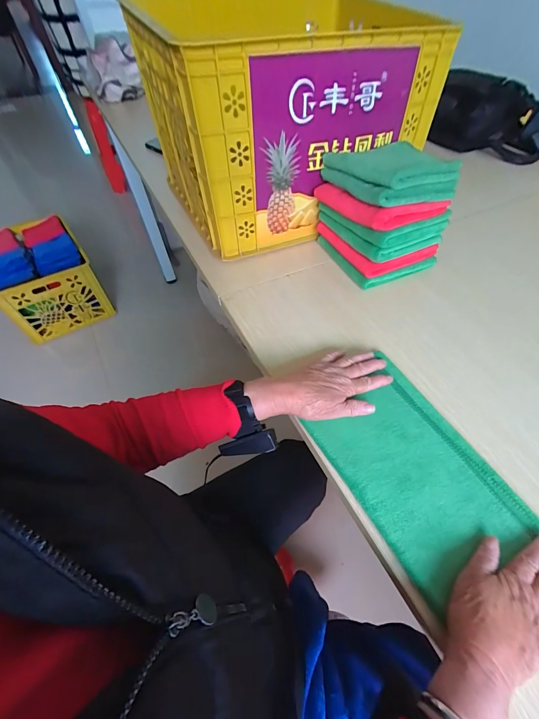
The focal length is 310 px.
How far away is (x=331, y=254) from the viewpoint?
2.119 feet

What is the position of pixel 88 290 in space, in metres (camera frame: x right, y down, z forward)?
(-0.872, -0.308, 1.705)

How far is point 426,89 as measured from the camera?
0.606 meters

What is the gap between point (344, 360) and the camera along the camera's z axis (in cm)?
43.7

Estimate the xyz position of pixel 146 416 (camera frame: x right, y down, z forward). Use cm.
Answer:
(-13.9, 7.1, 37.3)

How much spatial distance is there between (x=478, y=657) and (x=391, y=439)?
213mm

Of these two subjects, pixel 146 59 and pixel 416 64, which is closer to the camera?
pixel 416 64

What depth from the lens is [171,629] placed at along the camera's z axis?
0.469ft

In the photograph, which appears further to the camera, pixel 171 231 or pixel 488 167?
pixel 171 231

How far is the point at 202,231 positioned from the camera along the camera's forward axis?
0.710 meters

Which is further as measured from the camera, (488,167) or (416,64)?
(488,167)

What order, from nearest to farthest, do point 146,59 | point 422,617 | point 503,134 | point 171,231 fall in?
point 422,617, point 146,59, point 503,134, point 171,231

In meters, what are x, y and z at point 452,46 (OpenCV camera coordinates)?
(0.319, -0.523, 0.580)

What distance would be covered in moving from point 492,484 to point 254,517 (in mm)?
314

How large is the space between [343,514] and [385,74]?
1055 millimetres

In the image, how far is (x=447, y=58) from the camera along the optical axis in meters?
0.586

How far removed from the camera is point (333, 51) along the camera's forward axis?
0.535 m

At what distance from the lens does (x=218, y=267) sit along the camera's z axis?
0.655 metres

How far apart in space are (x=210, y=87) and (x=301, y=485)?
23.80 inches

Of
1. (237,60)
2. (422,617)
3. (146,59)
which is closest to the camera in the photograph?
(422,617)

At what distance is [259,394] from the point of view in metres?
0.368

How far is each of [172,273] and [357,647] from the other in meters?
1.963

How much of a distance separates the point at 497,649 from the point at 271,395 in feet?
0.999
